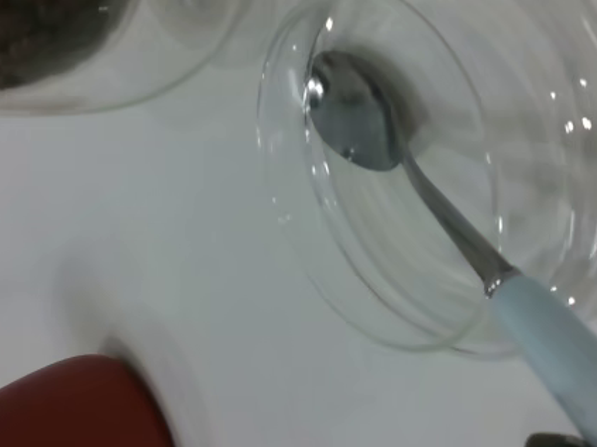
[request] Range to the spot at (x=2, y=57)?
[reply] 0.179 metres
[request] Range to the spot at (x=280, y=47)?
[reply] 0.226 metres
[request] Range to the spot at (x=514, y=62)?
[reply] 0.167 metres
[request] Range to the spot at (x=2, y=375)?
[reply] 0.655 metres
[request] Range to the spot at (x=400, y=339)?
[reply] 0.224 metres
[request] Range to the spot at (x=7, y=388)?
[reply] 0.386 metres
